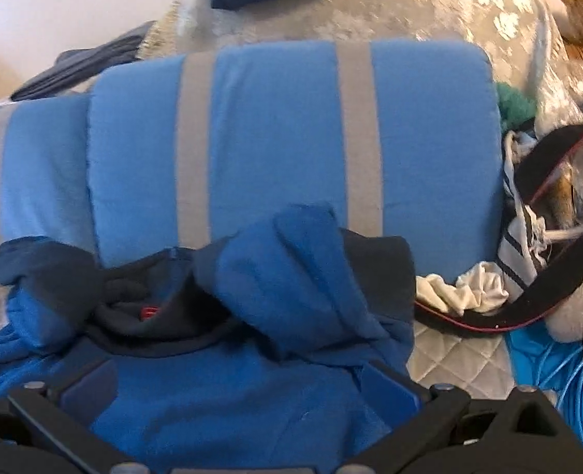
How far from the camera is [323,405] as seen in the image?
32.5 centimetres

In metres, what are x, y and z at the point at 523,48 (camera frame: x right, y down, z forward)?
(0.391, -0.315, 0.495)

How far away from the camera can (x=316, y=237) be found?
0.306 meters

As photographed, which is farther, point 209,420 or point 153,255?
point 153,255

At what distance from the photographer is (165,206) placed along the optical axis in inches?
19.96

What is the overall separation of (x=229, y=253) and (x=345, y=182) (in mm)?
203

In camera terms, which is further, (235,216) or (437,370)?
(235,216)

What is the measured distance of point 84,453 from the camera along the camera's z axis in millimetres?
54

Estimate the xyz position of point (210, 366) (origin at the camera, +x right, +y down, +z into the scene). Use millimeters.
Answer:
(-83, 134, 379)

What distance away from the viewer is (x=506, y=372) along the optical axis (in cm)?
37.0

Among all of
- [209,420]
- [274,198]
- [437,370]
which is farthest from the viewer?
[274,198]

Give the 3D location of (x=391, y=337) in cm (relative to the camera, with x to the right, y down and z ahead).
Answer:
(10.5, 10.1, 38.1)

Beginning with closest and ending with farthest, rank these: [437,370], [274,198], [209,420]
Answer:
[209,420] → [437,370] → [274,198]

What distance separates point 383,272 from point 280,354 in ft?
0.439

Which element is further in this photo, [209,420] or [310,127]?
[310,127]

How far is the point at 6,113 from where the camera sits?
53.6 cm

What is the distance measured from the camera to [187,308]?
0.389 metres

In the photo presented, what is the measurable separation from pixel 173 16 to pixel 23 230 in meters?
0.448

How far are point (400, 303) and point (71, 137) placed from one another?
53.7 cm

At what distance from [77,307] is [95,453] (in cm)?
34.7

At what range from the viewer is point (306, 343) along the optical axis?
346 millimetres

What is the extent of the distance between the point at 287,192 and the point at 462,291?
246 millimetres

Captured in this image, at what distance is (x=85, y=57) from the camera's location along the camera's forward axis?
1.941 feet
